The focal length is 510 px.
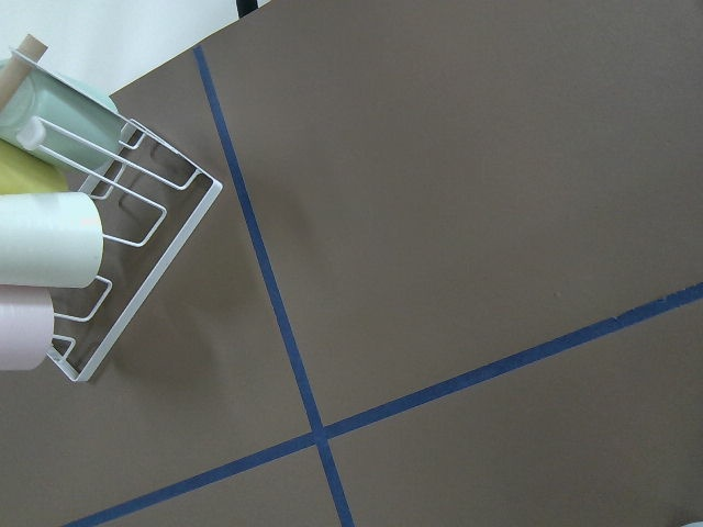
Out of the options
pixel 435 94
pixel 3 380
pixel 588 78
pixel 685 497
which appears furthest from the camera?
pixel 3 380

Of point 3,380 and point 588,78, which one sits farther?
point 3,380

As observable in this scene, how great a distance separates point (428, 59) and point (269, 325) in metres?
0.262

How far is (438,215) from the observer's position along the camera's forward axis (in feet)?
1.328

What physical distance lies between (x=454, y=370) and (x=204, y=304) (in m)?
0.223

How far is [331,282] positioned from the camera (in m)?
0.421

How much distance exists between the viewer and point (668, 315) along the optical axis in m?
0.344

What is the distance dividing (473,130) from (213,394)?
1.009ft

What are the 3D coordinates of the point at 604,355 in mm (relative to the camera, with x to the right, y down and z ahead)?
(173, 61, 351)

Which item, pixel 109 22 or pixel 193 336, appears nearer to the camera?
pixel 193 336

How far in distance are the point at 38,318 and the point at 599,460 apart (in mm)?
412

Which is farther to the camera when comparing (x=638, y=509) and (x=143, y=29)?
(x=143, y=29)

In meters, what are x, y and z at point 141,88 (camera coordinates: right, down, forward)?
(-0.216, -0.183, 0.523)

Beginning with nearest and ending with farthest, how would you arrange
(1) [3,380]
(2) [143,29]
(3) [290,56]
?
(3) [290,56]
(1) [3,380]
(2) [143,29]

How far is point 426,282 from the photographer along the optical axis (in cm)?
39.7

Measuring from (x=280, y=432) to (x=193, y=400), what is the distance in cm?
8.5

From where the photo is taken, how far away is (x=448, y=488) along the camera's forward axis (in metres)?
0.365

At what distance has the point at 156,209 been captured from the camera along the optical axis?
0.485 meters

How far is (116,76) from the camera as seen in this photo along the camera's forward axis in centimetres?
67.5

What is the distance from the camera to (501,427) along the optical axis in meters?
0.362

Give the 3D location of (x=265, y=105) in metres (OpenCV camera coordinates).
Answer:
(-0.080, -0.149, 0.473)

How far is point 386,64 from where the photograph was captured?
44.4cm

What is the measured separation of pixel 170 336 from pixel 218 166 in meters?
0.162
